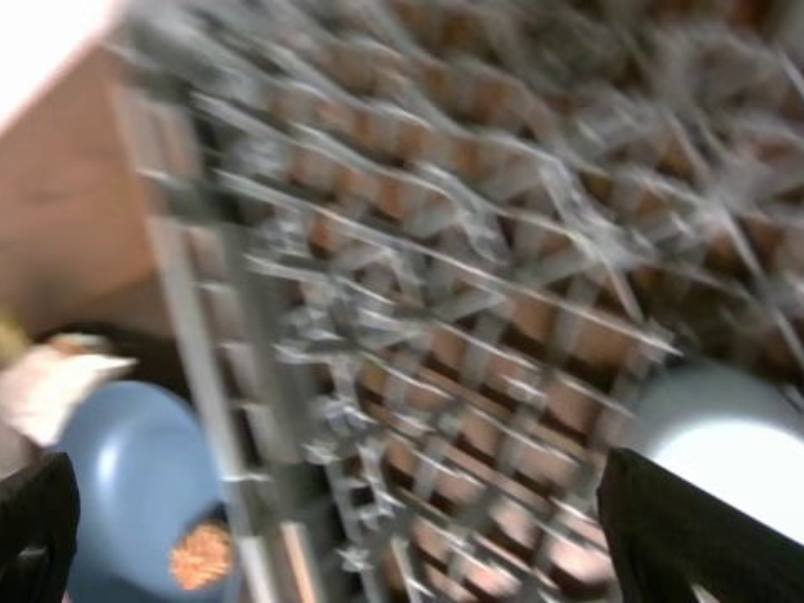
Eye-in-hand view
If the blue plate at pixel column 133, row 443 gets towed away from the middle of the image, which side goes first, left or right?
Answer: Left
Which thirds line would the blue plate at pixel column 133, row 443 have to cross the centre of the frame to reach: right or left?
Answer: Right
